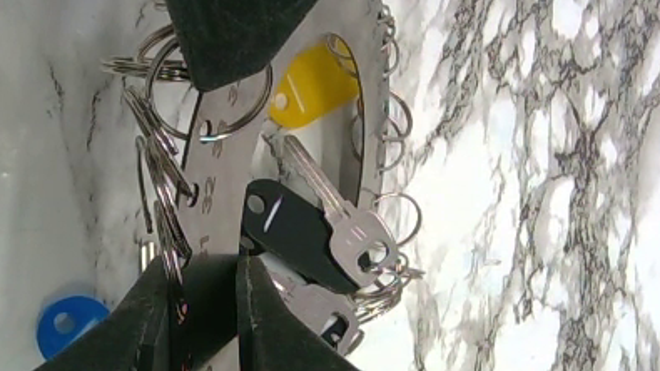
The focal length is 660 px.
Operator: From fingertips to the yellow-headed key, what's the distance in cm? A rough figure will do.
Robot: About 8 cm
